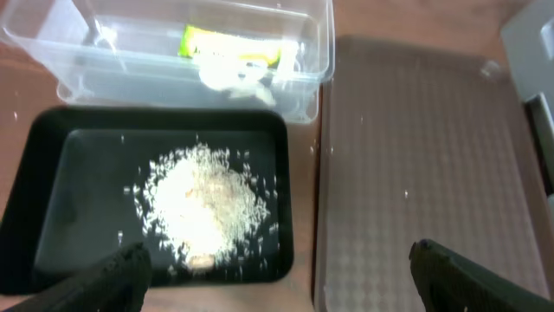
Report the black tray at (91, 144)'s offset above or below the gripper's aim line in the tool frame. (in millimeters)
down by 60 mm
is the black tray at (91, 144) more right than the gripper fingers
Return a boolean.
false
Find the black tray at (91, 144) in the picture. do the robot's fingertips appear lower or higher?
lower
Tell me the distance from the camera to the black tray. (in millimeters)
329 mm
